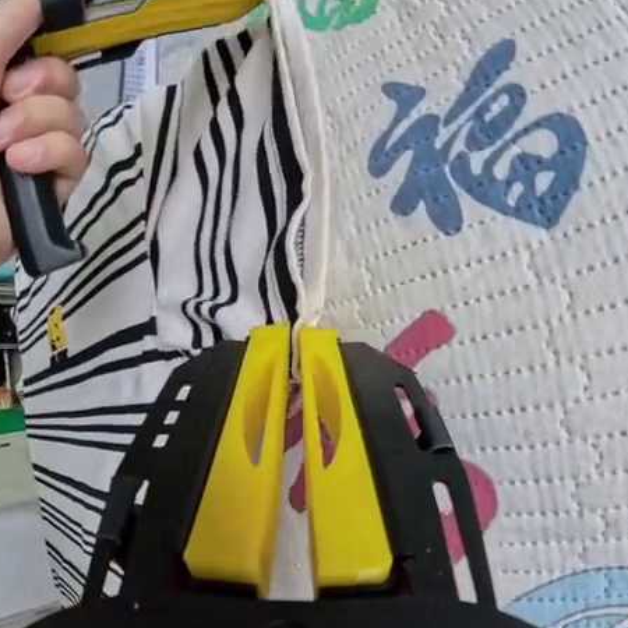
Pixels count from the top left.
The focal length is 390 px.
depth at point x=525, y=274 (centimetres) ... 12.2
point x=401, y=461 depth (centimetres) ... 7.4
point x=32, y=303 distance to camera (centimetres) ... 48.6
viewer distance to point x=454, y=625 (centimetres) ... 4.3
